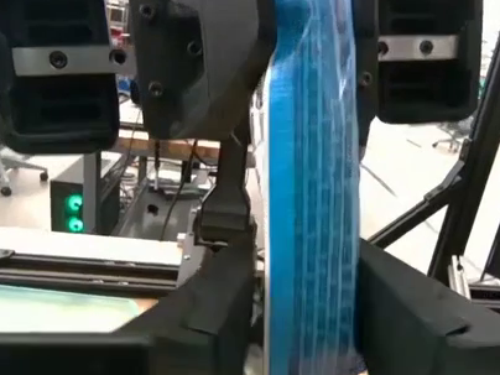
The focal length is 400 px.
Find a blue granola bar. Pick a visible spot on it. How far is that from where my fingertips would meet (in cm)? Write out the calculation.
Where the fingertips would meet: pixel (307, 257), depth ≈ 11.0 cm
Blue granola bar: pixel (311, 183), depth ≈ 8.2 cm
Ahead = object depth − fingertip depth = 8.2 − 11.0 = -2.8 cm
Right of the fingertips ≈ -0.2 cm
Down from the fingertips ≈ -2.0 cm
Total distance = √(ahead² + right² + down²) = √((-2.8)² + (-0.2)² + (-2.0)²) = 3.4 cm
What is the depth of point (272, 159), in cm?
8.1
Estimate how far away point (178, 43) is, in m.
0.137
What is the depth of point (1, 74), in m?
0.137
